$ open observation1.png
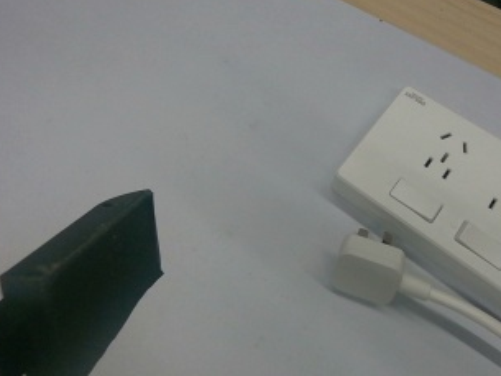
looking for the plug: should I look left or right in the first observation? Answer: right
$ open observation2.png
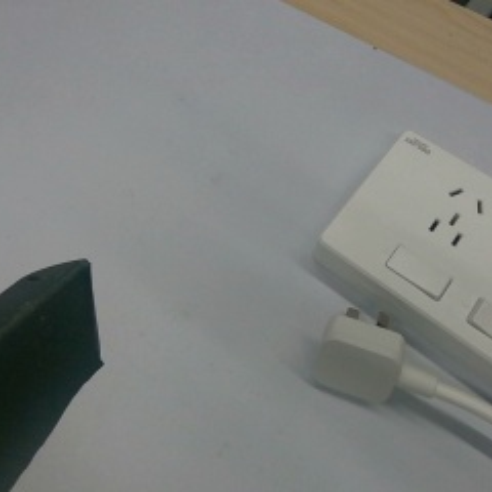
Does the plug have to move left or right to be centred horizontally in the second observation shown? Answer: left
